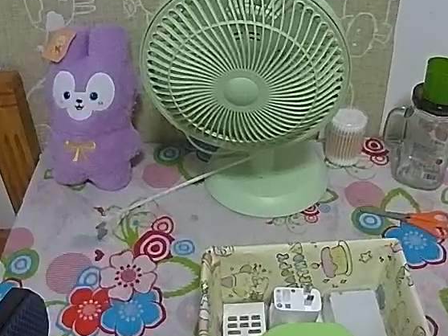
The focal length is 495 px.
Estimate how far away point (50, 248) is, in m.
0.589
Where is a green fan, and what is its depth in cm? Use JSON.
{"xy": [248, 88], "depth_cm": 48.2}
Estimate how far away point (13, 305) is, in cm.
9.8
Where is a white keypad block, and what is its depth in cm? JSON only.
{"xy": [244, 321], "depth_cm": 48.1}
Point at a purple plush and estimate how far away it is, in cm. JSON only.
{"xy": [91, 112], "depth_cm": 62.8}
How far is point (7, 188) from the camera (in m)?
0.756
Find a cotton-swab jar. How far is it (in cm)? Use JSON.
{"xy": [346, 138], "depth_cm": 70.5}
